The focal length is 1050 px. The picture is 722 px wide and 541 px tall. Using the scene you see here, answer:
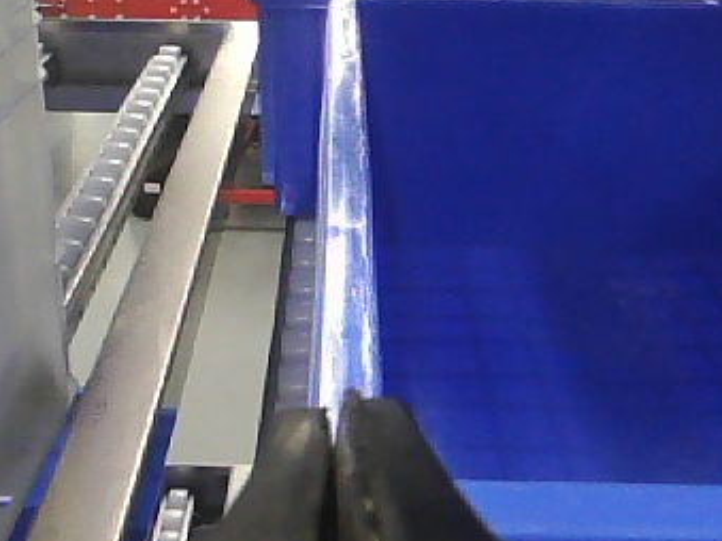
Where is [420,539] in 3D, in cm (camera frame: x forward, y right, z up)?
(9.1, 0.5, -2.2)

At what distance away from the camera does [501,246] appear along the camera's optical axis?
2.271 feet

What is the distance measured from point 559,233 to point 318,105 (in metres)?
0.180

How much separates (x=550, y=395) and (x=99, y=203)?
35.1 cm

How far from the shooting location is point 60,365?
0.552 m

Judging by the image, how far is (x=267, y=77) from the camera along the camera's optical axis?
0.711 metres

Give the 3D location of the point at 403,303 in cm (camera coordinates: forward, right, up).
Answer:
(62.8, 2.5, -1.9)

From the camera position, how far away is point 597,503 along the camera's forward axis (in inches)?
8.61

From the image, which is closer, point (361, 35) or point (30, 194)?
point (30, 194)

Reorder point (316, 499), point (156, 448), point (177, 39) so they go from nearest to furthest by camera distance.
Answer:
point (316, 499), point (156, 448), point (177, 39)

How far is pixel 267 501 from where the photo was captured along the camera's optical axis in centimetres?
9.6

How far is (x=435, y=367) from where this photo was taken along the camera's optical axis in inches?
22.25

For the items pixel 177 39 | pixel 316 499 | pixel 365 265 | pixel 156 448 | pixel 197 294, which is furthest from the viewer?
pixel 177 39

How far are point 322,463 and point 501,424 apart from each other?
424 mm

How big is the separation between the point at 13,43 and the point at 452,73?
294 millimetres

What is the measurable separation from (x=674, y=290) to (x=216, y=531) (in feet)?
1.930

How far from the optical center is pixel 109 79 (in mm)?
1062

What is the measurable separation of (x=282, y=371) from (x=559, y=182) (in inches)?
9.02

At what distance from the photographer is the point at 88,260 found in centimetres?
67.6

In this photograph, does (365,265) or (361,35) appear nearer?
(365,265)

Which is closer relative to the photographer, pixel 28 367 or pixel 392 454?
pixel 392 454

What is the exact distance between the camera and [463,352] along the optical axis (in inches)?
22.79

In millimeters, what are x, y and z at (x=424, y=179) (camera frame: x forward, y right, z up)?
(674, 41, 58)
